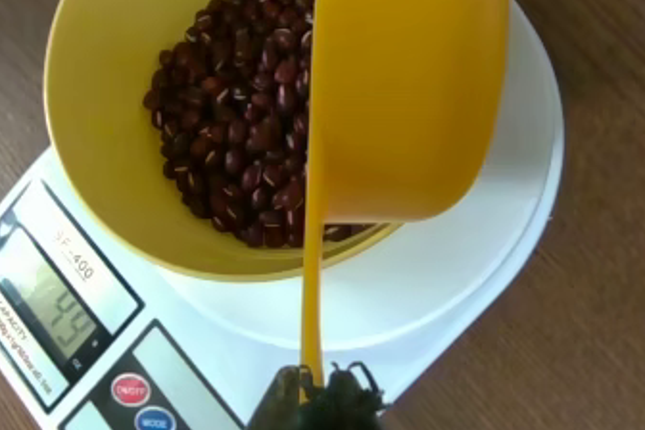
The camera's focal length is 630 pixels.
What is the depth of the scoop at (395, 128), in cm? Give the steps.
True span ≈ 3.1 cm
Edges: (312, 124), (493, 133)
Span in pixels = √((493 − 312)² + (133 − 124)²) = 181 px
Depth = focal length × true span ÷ span in pixels = 630 × 3.1 ÷ 181 = 10.8 cm
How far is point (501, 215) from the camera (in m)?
0.18
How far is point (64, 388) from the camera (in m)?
0.22
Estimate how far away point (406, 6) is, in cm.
10.1
